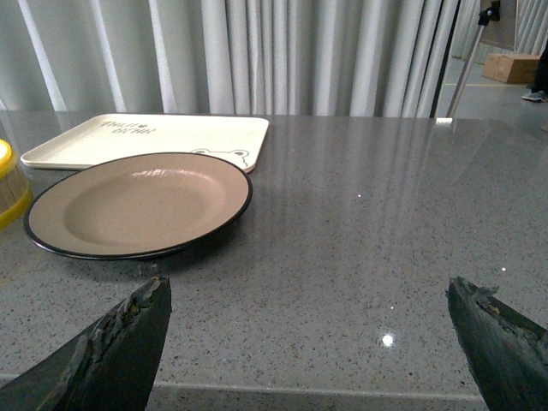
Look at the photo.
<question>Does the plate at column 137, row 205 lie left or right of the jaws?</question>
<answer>left</answer>
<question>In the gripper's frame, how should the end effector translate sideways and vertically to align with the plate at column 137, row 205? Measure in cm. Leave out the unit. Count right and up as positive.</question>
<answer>(-16.7, -12.3)</answer>
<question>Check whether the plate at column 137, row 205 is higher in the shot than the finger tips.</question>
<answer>yes</answer>
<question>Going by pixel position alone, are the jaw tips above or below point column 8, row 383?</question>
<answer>above</answer>
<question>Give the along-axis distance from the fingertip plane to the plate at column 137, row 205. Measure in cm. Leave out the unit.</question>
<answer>26.6</answer>
